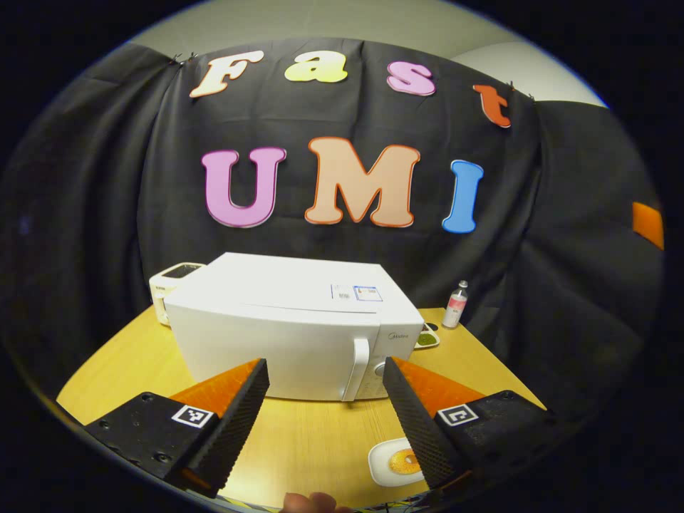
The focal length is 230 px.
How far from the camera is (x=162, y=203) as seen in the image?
24.48 inches

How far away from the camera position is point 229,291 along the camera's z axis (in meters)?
0.325

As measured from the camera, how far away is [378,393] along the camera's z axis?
35.9 cm

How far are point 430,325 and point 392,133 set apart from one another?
0.712 meters

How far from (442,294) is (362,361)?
0.605m

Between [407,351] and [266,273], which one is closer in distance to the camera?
[407,351]

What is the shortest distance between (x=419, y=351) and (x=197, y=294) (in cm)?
56.0

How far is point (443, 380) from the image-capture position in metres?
0.107

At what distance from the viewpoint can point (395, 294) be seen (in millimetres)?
387

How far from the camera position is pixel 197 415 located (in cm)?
5.7

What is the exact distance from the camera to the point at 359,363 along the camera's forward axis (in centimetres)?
27.8

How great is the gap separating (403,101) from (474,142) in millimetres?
301

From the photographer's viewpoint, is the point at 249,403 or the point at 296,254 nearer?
the point at 249,403

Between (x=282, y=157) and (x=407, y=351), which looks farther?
(x=282, y=157)

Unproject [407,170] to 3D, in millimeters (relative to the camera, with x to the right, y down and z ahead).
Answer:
(209, -305, 651)

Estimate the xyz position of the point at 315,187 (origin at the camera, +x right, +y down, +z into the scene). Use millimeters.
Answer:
(-79, -241, 663)

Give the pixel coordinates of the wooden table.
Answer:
(111, 363)

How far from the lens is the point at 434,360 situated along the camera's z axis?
519 mm
